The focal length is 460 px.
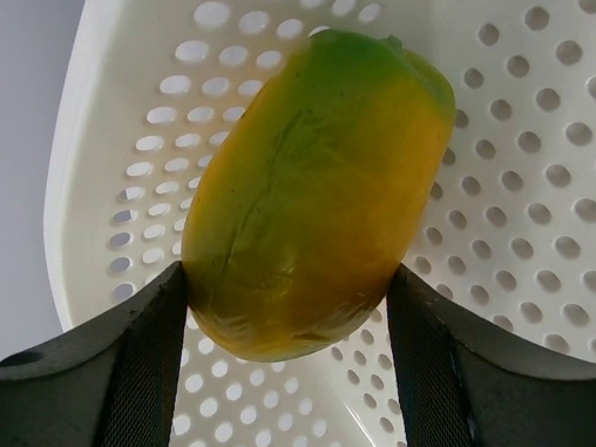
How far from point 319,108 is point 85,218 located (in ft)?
0.296

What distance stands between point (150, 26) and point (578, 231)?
4.91 inches

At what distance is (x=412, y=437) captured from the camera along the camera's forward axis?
11.7cm

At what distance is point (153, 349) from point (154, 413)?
0.015 m

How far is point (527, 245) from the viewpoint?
14.0 centimetres

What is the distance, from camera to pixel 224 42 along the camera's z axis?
0.115 m

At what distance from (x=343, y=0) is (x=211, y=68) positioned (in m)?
0.039

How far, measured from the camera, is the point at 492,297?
0.502ft

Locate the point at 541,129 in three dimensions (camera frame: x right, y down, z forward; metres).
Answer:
(0.068, -0.026, 0.127)

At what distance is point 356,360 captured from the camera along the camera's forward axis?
0.204 metres

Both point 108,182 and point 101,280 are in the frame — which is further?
point 101,280

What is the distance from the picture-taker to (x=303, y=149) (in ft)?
0.352

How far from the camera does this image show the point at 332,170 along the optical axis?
10.8cm

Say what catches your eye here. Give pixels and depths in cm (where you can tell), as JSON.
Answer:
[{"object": "yellow-green mango", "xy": [316, 189], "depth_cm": 11.0}, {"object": "white mesh basket", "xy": [550, 166]}]

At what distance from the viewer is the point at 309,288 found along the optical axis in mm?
118

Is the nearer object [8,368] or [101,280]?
[8,368]

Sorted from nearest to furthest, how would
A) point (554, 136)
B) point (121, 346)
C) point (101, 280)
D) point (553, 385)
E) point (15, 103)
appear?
point (553, 385) < point (121, 346) < point (554, 136) < point (101, 280) < point (15, 103)

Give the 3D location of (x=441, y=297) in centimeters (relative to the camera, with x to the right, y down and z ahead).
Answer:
(3.5, 1.8, 11.2)
